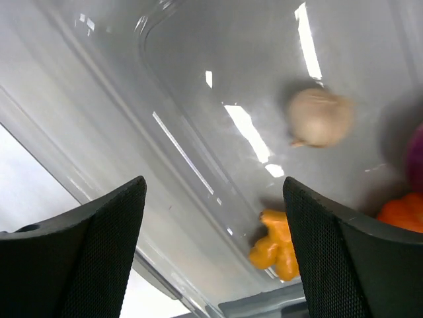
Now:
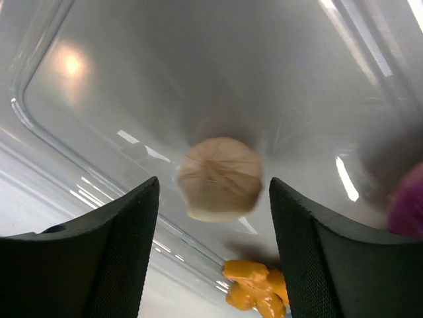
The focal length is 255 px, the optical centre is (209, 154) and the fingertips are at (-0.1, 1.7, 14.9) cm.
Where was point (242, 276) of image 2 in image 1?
[278, 220]
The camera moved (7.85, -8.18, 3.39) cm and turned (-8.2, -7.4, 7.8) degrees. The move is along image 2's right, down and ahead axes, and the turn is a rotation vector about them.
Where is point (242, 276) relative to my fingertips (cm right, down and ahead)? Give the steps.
Match in image 1: (278, 220)
Lens distortion: small
Without the rotation = (278, 220) rotated by (8.2, 7.4, -7.8) degrees = (319, 172)
Disparity in y = 172 − 276 = -104 px
Pixels from centre = 172 − 154 = 18 px
Depth = (focal length × move down − pixels from centre × move ahead) / disparity = (255 × (-8.18) − 18 × 3.39) / (-104) = (-2085.9 − 61.02) / (-104) = -2146.92 / (-104) = 20.6 cm
Right of the camera ≈ 2.8 cm
Down from the camera ≈ 10.1 cm
From the fingertips = (right, down, depth) − fingertips = (2.8, 10.1, 20.6) − (-0.1, 1.7, 14.9) = (2.9, 8.4, 5.7) cm
If I closed now, would that point be between the fingertips? no
